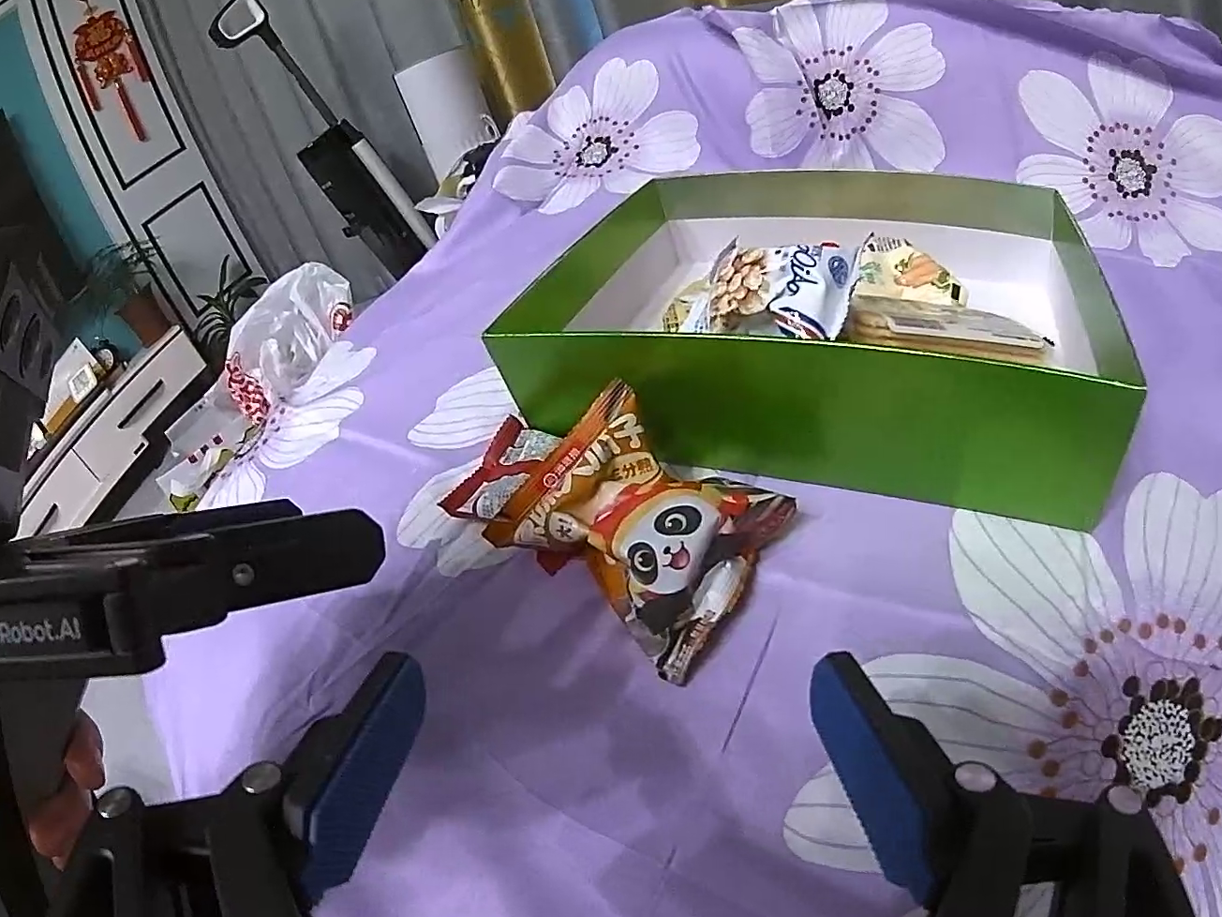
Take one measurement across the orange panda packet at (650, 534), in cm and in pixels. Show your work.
Real span: about 9.3 cm
Edge pixels: (544, 461), (741, 598)
Span in the image = sqrt((741 - 544)^2 + (598 - 461)^2) = 240 px
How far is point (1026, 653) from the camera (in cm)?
15.2
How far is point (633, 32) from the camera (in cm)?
53.8
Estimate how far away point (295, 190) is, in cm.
152.0
